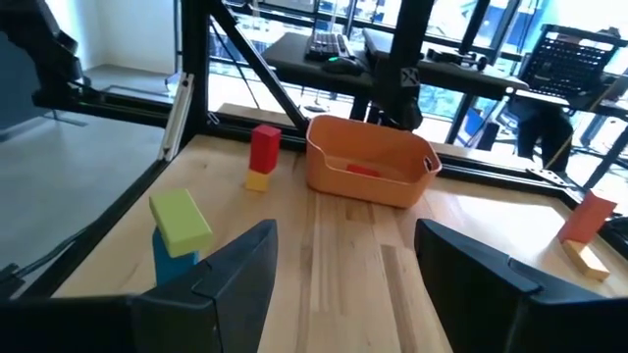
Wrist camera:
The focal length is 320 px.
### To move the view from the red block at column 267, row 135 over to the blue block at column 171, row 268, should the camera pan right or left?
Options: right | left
left

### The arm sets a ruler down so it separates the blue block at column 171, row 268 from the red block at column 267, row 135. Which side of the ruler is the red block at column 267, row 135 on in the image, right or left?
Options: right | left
right

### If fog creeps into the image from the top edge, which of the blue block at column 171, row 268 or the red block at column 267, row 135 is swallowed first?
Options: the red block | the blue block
the red block

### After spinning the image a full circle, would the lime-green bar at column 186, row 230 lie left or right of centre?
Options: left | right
left

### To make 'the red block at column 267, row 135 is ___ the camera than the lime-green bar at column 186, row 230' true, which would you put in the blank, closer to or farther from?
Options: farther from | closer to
farther from

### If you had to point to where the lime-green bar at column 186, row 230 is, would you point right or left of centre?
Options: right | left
left

